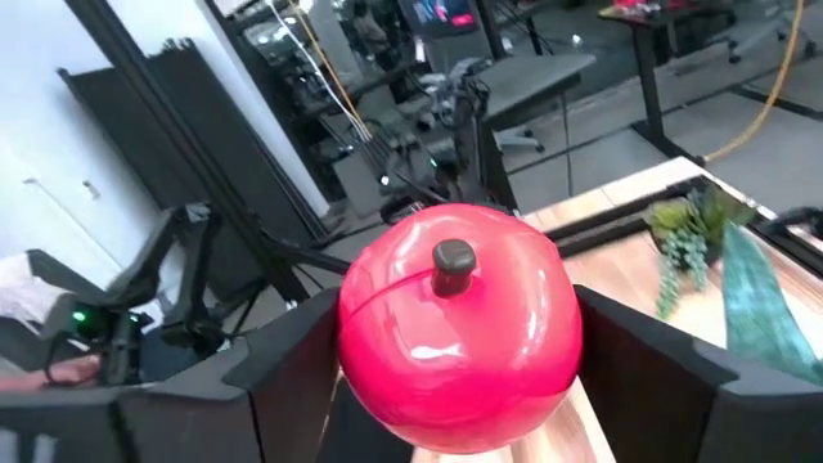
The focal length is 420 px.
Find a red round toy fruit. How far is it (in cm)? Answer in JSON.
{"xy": [461, 341], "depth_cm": 8.0}
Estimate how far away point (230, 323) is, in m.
3.099
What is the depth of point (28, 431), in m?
0.036
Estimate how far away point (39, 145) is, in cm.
260.4
